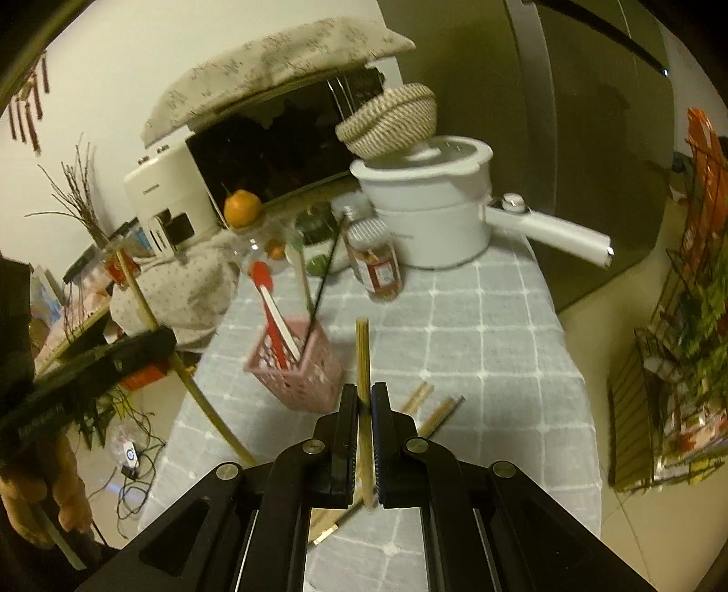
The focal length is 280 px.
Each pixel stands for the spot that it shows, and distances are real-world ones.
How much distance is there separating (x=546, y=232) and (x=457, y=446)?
297 mm

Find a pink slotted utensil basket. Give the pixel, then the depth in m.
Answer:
[301, 369], 0.262 m

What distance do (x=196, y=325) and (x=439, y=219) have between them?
0.695 m

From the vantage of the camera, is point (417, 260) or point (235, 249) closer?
point (417, 260)

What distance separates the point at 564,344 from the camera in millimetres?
295

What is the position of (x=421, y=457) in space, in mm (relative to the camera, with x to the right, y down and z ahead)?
(16, 40, 73)

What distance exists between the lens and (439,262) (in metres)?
0.434

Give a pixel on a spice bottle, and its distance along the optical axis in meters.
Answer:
[376, 255], 0.377 meters

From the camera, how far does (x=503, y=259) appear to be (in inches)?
16.78

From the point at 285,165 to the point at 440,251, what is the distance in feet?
1.272

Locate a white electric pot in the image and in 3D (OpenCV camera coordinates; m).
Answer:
(432,214), at (0.094, -0.149, 0.369)

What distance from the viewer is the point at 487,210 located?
0.364 m

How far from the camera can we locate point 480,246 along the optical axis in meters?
0.429

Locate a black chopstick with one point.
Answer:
(325, 277)

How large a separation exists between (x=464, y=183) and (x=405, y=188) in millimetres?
83

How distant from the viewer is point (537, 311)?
13.36 inches

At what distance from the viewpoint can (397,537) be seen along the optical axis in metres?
0.209

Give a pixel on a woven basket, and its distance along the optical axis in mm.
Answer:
(391,119), 320 mm

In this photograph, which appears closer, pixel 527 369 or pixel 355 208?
pixel 527 369

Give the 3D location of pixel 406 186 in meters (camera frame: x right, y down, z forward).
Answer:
(0.055, -0.180, 0.342)

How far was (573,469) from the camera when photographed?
0.195 metres

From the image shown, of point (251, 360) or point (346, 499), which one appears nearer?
point (346, 499)
